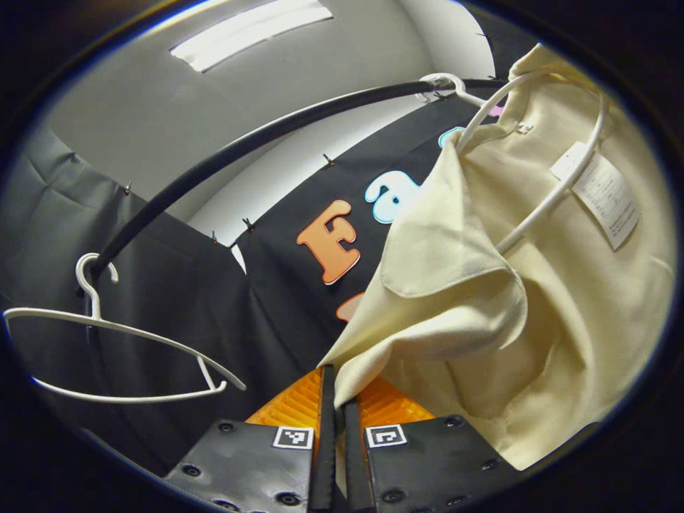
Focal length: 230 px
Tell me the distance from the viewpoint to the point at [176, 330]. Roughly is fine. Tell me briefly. Depth: 48 cm.
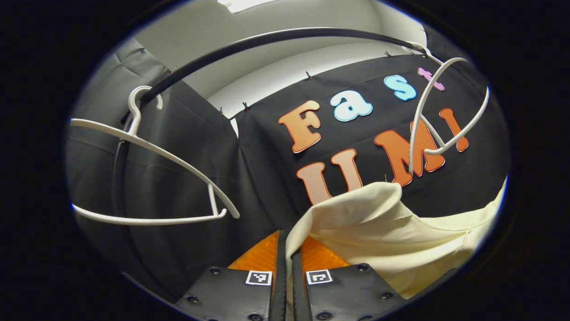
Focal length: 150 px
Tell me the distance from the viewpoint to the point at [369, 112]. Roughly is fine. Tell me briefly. Depth: 75 cm.
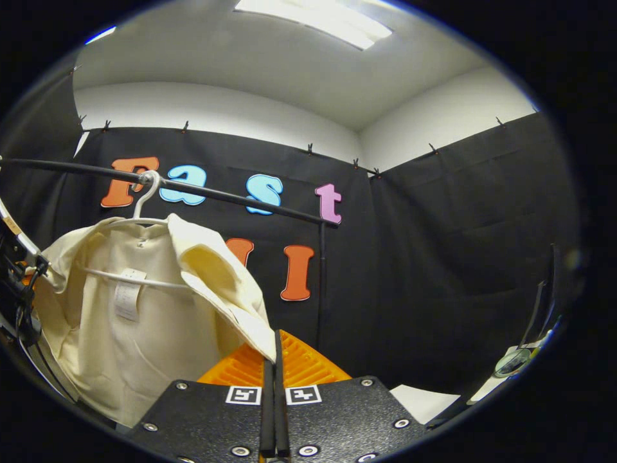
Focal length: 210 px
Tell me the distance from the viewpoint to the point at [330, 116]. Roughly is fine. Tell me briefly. Depth: 210 cm.
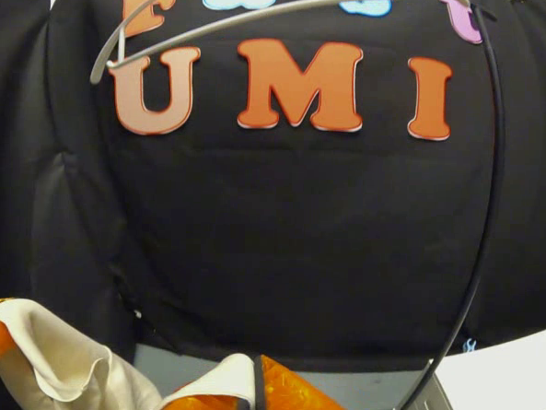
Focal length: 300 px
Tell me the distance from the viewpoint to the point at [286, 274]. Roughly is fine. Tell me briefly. Depth: 105 cm.
